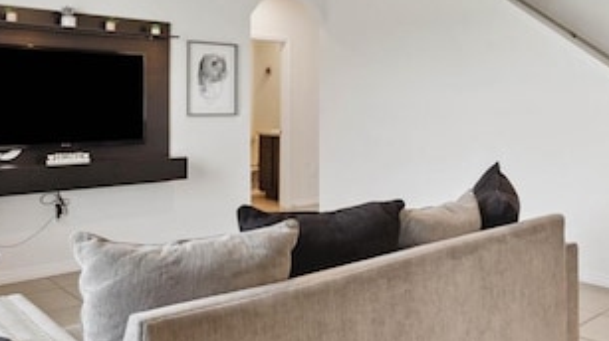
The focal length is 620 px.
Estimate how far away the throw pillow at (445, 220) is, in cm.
230.7
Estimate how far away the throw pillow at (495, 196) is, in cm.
255.0
